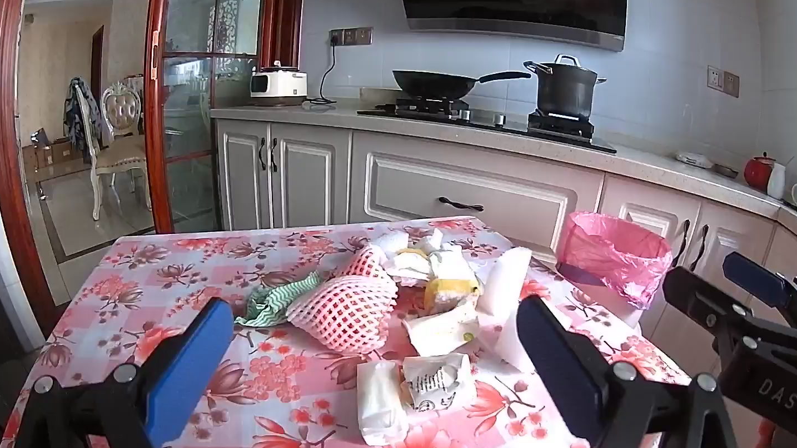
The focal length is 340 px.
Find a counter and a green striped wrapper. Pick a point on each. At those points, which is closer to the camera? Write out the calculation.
Counter: at (330, 115), depth: about 104.1 cm
Green striped wrapper: at (272, 303), depth: about 36.8 cm
Depths: 36.8 < 104.1
Closer to the camera: green striped wrapper
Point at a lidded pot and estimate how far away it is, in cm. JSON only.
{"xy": [566, 86], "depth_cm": 85.7}
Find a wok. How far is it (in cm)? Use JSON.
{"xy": [436, 83], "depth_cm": 106.2}
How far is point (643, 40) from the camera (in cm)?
90.1
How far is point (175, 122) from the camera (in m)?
1.402
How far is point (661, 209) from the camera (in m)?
0.620
